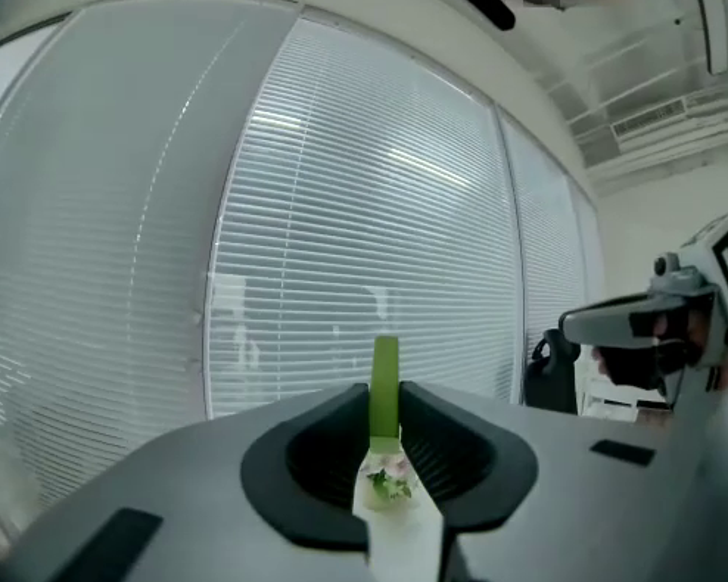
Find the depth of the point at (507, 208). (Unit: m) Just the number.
0.835
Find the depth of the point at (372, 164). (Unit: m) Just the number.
0.580
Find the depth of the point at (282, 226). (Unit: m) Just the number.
0.480
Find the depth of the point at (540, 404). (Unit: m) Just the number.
0.665
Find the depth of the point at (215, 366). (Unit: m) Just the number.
0.408
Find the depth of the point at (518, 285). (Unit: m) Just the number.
0.821
